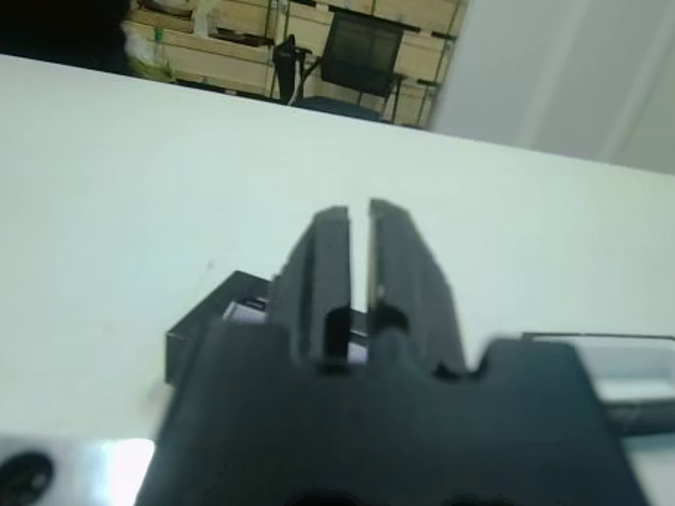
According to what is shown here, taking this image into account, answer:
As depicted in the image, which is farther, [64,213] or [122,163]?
[122,163]

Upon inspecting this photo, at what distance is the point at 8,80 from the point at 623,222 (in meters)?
0.709

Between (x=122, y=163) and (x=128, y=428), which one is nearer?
(x=128, y=428)

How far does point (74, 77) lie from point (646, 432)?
0.663 meters

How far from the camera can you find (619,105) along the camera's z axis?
2559 mm

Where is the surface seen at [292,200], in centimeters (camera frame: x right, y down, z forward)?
(-3.7, -4.4, 36.4)

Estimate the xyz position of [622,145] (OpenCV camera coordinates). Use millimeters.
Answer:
(1808, -682, 2669)

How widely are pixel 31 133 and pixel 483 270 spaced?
39.2cm

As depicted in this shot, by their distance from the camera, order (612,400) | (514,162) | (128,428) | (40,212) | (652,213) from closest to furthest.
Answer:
(128,428) < (612,400) < (40,212) < (652,213) < (514,162)

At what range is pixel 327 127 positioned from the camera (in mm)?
588

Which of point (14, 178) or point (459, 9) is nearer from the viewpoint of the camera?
point (14, 178)

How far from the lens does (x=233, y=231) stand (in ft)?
0.996

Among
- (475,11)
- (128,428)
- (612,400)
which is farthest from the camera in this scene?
(475,11)

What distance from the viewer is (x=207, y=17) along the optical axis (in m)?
2.631

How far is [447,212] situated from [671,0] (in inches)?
114.92

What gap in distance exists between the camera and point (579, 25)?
237.7 centimetres

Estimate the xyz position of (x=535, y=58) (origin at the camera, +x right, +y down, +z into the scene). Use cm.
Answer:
(114.7, -113.2, 246.7)

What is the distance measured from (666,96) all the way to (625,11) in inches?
21.24

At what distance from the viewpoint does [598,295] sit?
321 millimetres

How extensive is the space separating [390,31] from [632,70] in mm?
1466

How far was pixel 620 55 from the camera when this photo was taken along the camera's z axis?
243.5 cm

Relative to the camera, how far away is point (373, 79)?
96.21 inches

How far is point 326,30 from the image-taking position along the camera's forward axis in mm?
2617
